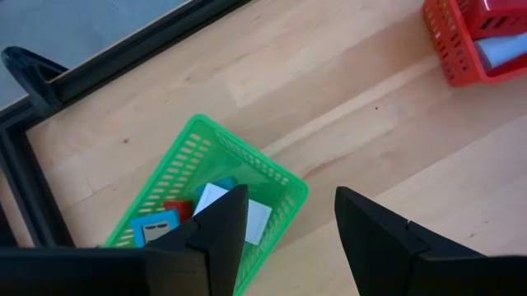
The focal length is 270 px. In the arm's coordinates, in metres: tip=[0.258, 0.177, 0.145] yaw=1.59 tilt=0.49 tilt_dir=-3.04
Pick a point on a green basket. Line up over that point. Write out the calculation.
Green basket: at (209, 155)
Going straight down, the gripper lands at: (284, 192)
Error right in the picture ≈ -0.074 m
Error up in the picture ≈ 0.035 m
Picture right, in the arm's axes = (cos(yaw), sin(yaw)) = (cos(1.59), sin(1.59)) = (-0.019, 1.000)
Picture up, in the arm's axes = (-sin(yaw), cos(yaw)) = (-1.000, -0.019)
Move = error right × picture right + error up × picture up = -0.074 × (-0.019, 1.000) + 0.035 × (-1.000, -0.019) = (-0.034, -0.075) m
Goal = tip + move = (0.258, 0.177) + (-0.034, -0.075) = (0.224, 0.102) m
Length of the move = √((-0.034)² + (-0.075)²) = 0.082 m
Lined up before the move (within 0.02 m)? 0.082 ≥ 0.02, so no
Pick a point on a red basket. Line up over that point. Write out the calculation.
Red basket: at (453, 41)
Going straight down, the gripper lands at: (284, 192)
Error right in the picture ≈ 0.146 m
Error up in the picture ≈ 0.127 m
Picture right, in the arm's axes = (cos(yaw), sin(yaw)) = (cos(1.59), sin(1.59)) = (-0.019, 1.000)
Picture up, in the arm's axes = (-sin(yaw), cos(yaw)) = (-1.000, -0.019)
Move = error right × picture right + error up × picture up = 0.146 × (-0.019, 1.000) + 0.127 × (-1.000, -0.019) = (-0.130, 0.144) m
Goal = tip + move = (0.258, 0.177) + (-0.130, 0.144) = (0.128, 0.321) m
Length of the move = √((-0.130)² + 0.144²) = 0.194 m
Lined up before the move (within 0.02 m)? 0.194 ≥ 0.02, so no
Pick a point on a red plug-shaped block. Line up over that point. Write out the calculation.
Red plug-shaped block: at (182, 205)
Going straight down, the gripper lands at: (284, 192)
Error right in the picture ≈ -0.091 m
Error up in the picture ≈ -0.012 m
Picture right, in the arm's axes = (cos(yaw), sin(yaw)) = (cos(1.59), sin(1.59)) = (-0.019, 1.000)
Picture up, in the arm's axes = (-sin(yaw), cos(yaw)) = (-1.000, -0.019)
Move = error right × picture right + error up × picture up = -0.091 × (-0.019, 1.000) + (-0.012) × (-1.000, -0.019) = (0.014, -0.091) m
Goal = tip + move = (0.258, 0.177) + (0.014, -0.091) = (0.272, 0.086) m
Length of the move = √(0.014² + (-0.091)²) = 0.092 m
Lined up before the move (within 0.02 m)? 0.092 ≥ 0.02, so no
